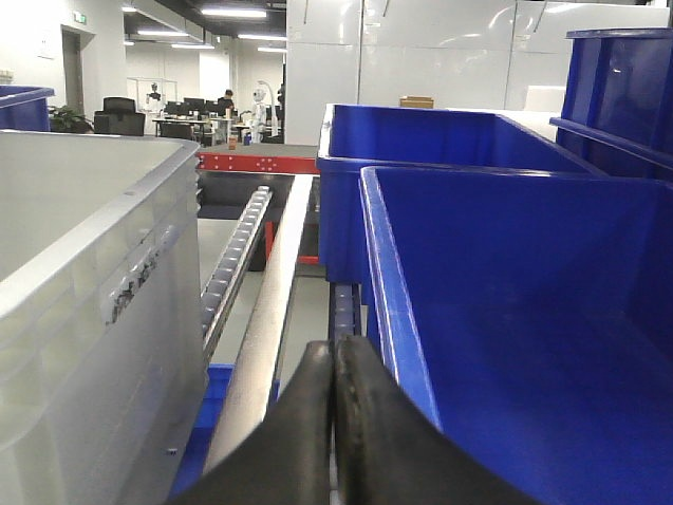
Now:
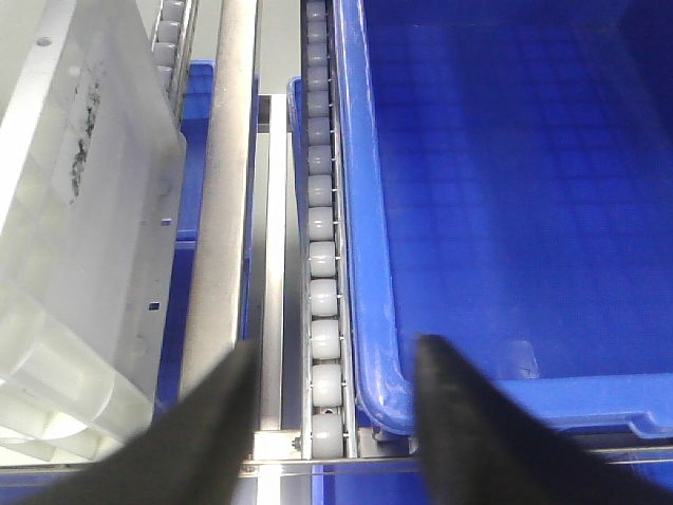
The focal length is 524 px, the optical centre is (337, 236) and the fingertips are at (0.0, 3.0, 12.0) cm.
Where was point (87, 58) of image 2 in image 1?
[155, 229]
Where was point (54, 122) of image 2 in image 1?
[117, 247]
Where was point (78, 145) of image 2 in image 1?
[128, 284]
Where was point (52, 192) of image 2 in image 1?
[95, 300]
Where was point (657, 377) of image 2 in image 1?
out of view
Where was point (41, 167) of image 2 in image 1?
[97, 268]
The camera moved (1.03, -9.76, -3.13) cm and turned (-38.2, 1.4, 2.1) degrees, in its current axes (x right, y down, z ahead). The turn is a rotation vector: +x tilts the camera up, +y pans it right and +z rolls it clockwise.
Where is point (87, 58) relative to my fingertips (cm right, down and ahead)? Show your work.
Match in image 1: (155, 229)
Lens distortion: small
Without the rotation = (155, 229) rotated by (38.2, -1.4, -2.1) degrees = (78, -180)
Shift in y = -180 - 58 = -238 px
Pixels from centre = -180 - 236 = -416 px
Depth = (focal length * move down - pixels from centre * move ahead) / shift = (524 * (-9.76) - (-416) * (-3.13)) / (-238) = (-5114.24 - 1302.08) / (-238) = -6416.32 / (-238) = 27.0 cm
Right of the camera: about -12.7 cm
Down from the camera: about -9.0 cm
Offset = (right, down, depth) - fingertips = (-12.7, -9.0, 27.0) - (0.0, 3.0, 12.0) = (-12.7, -12.0, 15.0) cm
Would the fingertips close on that exact spot? no
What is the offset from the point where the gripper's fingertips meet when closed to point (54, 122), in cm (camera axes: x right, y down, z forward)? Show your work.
Match in image 1: (117, 247)
Lens distortion: small
Without the rotation = (117, 247) rotated by (38.2, -1.4, -2.1) degrees = (38, -149)
Shift in y = -149 - 122 = -271 px
Pixels from centre = -149 - 236 = -385 px
Depth = (focal length * move down - pixels from centre * move ahead) / shift = (524 * (-9.76) - (-385) * (-3.13)) / (-271) = (-5114.24 - 1205.05) / (-271) = -6319.29 / (-271) = 23.3 cm
Right of the camera: about -12.4 cm
Down from the camera: about -5.0 cm
Offset = (right, down, depth) - fingertips = (-12.4, -5.0, 23.3) - (0.0, 3.0, 12.0) = (-12.4, -8.0, 11.3) cm
Would the fingertips close on that exact spot? no
